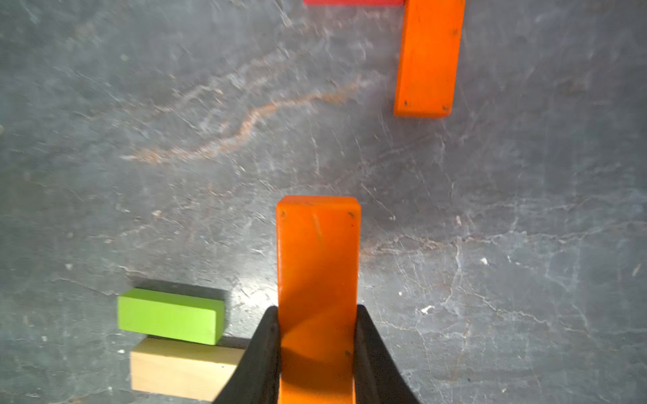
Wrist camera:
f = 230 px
Query: Report the depth value at the orange block @ (317, 244). Answer in m. No need to be exact. Just the number.
Result: 0.08
Query: Report the depth value at pixel (511, 302). Answer in m. No need to be exact. Just the number.
Result: 0.15
Query: Report the depth value at pixel (468, 166). Answer in m. No need to be exact. Just the number.
Result: 0.15
